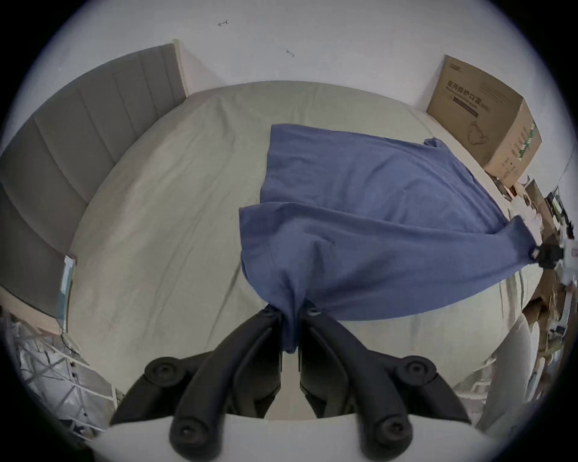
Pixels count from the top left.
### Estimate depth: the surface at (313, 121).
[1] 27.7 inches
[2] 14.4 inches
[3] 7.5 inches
2

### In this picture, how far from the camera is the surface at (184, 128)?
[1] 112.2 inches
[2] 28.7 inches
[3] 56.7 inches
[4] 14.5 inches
4

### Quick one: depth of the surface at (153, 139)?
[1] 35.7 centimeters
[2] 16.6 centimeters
1

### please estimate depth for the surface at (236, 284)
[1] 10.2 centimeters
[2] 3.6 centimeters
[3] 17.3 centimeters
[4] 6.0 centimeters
3

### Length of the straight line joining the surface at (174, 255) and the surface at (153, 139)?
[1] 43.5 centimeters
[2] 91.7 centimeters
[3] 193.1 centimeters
1

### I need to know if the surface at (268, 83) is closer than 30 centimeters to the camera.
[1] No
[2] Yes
1

